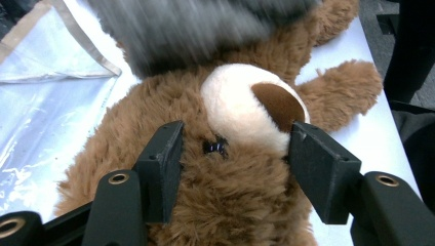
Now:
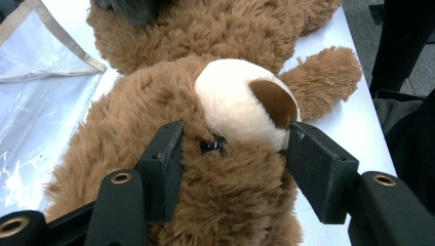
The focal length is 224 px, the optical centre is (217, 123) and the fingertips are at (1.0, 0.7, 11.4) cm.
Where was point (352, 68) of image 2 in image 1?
[373, 80]
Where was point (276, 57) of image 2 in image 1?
[290, 63]
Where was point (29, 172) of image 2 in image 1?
[43, 173]
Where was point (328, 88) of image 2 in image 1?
[348, 100]
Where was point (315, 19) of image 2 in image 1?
[331, 29]
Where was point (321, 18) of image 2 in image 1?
[337, 28]
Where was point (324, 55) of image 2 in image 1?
[345, 68]
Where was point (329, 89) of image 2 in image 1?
[349, 101]
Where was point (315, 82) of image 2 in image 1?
[335, 93]
